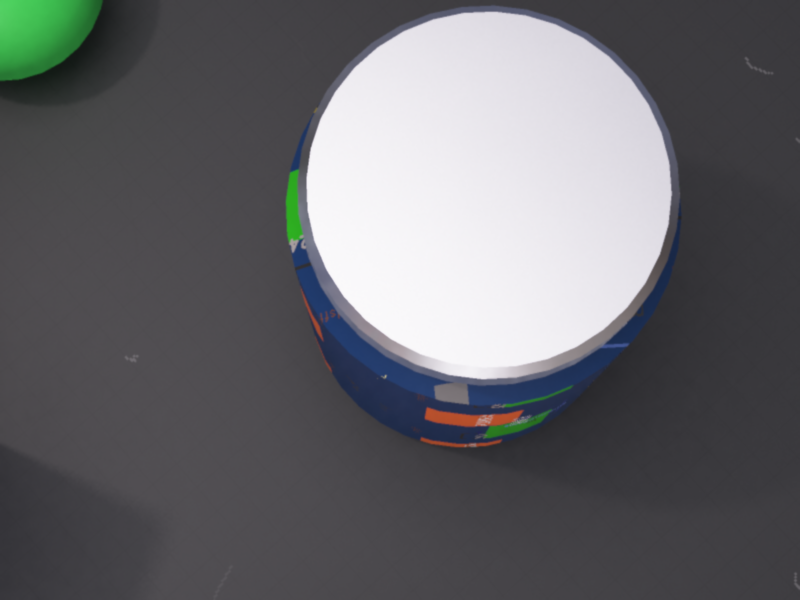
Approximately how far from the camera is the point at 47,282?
1.541 ft

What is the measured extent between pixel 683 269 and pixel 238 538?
0.14 meters

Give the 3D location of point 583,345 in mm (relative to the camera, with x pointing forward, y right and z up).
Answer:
(337, 36, -9)

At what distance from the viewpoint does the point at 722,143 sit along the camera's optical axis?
0.48 metres

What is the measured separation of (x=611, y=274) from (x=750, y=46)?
0.549ft

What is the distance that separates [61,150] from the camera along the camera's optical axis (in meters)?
0.48

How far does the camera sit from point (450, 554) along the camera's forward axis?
45.8cm

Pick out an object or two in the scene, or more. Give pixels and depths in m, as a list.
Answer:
- jar [481, 221]: 0.340 m

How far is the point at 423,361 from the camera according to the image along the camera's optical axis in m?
0.34

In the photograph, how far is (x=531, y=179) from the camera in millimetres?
342

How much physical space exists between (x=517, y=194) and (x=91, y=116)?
0.18 m

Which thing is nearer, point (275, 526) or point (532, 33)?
point (532, 33)

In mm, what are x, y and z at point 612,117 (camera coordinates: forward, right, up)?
(344, 42, 36)

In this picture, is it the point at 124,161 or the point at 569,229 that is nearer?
the point at 569,229

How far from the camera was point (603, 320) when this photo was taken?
0.34 m

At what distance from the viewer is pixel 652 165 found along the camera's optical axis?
342 millimetres

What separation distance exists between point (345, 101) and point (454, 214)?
3.2 cm
